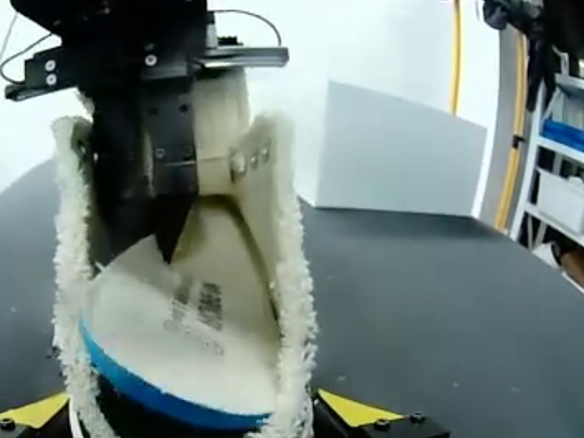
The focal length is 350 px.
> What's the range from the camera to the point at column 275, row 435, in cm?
6.9 cm.
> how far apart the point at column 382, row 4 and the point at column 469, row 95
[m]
0.767 m.
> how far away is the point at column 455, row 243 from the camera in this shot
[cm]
36.5 cm.
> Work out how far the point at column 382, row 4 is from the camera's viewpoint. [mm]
1541 mm.
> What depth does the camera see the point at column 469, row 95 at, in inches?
74.6 in.
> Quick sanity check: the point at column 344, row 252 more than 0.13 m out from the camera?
Yes.
